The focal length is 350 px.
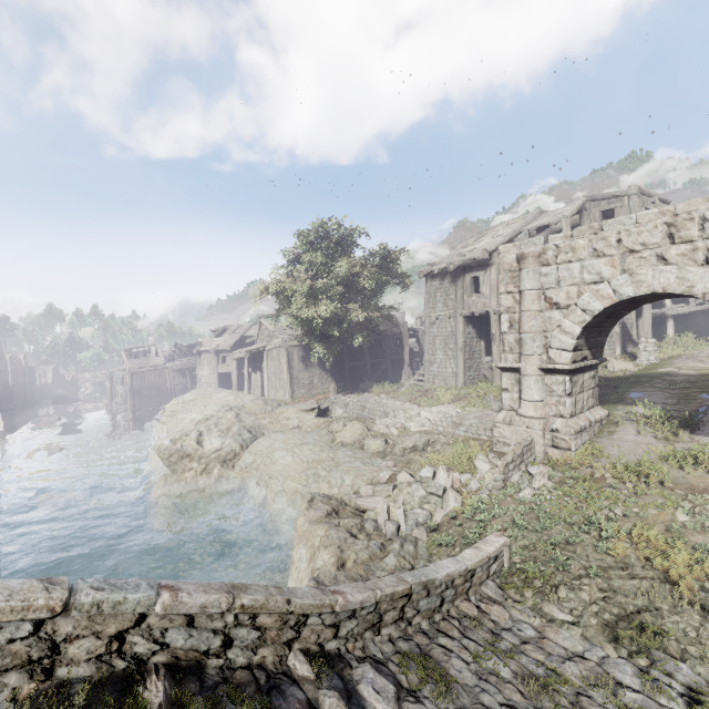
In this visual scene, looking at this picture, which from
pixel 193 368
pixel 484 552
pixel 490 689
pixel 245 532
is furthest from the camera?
pixel 193 368

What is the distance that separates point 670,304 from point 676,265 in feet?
68.6

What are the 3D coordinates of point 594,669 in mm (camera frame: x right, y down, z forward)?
(3338, 4386, 4934)

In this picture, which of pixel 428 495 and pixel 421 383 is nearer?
pixel 428 495

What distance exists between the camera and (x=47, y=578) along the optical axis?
2.97m

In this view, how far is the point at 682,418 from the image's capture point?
10.5m

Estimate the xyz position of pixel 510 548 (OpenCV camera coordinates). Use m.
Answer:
(3.27, 4.09, 7.46)

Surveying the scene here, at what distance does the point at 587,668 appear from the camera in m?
4.95

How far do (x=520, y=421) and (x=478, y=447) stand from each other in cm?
164

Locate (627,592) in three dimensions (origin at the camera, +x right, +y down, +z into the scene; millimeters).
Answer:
(4649, 4045, 6035)

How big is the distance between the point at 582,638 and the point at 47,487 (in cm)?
2100

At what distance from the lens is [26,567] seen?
38.9ft

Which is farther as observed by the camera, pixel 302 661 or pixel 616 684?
pixel 616 684

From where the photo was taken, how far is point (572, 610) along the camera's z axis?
19.4 feet

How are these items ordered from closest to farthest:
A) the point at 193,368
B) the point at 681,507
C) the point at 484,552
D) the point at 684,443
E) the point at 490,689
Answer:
1. the point at 490,689
2. the point at 484,552
3. the point at 681,507
4. the point at 684,443
5. the point at 193,368

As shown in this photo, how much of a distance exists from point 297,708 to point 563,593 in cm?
494

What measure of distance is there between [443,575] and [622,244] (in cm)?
876

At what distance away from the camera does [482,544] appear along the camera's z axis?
6.85 m

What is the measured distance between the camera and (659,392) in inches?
497

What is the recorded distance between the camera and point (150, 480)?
1741 centimetres

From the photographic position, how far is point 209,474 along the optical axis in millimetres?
15617

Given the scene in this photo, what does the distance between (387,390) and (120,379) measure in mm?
66090

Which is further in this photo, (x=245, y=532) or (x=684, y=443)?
(x=245, y=532)
